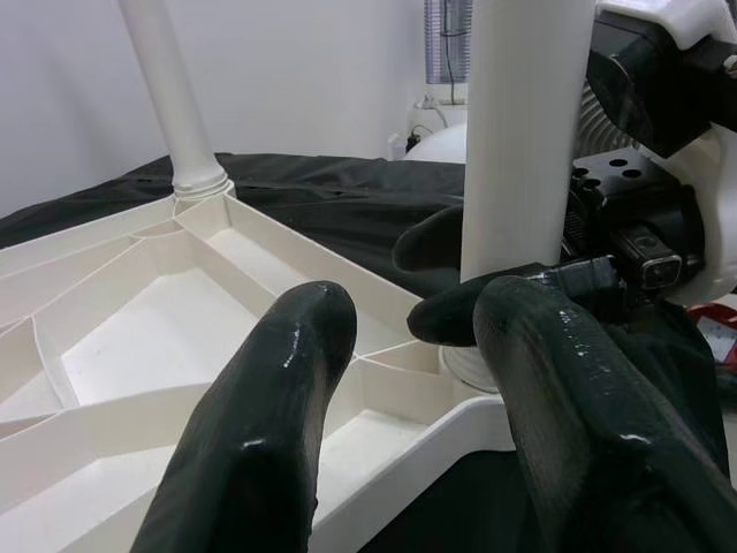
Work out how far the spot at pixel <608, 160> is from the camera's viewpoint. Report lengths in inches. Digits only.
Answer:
6.8
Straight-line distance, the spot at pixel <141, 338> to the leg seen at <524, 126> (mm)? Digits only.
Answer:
250
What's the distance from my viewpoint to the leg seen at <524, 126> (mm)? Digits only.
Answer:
141
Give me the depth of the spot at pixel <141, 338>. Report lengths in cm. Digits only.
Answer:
28.6
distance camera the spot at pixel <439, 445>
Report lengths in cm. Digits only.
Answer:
17.4
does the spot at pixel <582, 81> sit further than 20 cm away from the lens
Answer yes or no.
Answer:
no
